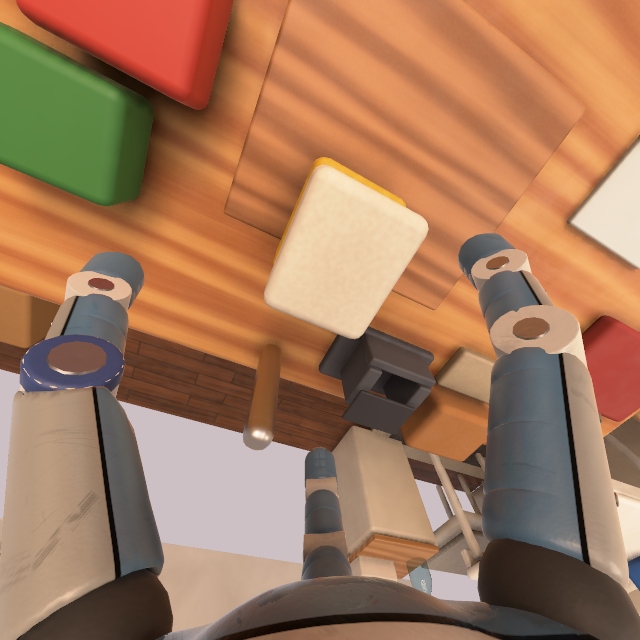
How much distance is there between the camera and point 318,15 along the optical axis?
0.228 meters

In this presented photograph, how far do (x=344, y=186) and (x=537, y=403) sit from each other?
0.537 feet

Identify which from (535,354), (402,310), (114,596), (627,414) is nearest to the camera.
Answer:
(114,596)

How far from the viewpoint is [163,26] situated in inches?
7.31

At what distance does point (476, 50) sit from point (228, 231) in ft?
0.904

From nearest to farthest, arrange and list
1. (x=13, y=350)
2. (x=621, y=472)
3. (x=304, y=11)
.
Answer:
1. (x=304, y=11)
2. (x=13, y=350)
3. (x=621, y=472)

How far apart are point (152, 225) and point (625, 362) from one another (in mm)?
626

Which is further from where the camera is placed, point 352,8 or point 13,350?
point 13,350

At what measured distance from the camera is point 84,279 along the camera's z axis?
0.286 ft

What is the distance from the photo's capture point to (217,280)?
0.335m

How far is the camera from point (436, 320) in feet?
1.242

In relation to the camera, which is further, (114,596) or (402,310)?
(402,310)

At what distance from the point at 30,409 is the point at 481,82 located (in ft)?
1.191

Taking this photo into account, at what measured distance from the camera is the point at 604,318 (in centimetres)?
38.0

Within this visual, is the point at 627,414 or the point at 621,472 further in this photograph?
the point at 621,472

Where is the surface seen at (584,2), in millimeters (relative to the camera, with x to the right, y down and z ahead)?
(217, -261, 235)

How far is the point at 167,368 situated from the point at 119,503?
5.056ft

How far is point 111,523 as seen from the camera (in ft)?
0.145

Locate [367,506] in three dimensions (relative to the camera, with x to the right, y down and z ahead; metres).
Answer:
(0.211, 0.828, 1.272)

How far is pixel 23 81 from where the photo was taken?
0.640ft

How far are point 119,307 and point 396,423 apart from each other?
340mm

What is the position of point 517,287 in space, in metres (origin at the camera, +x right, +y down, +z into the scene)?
(0.056, -0.009, 0.081)

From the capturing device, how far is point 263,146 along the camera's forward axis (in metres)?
0.270
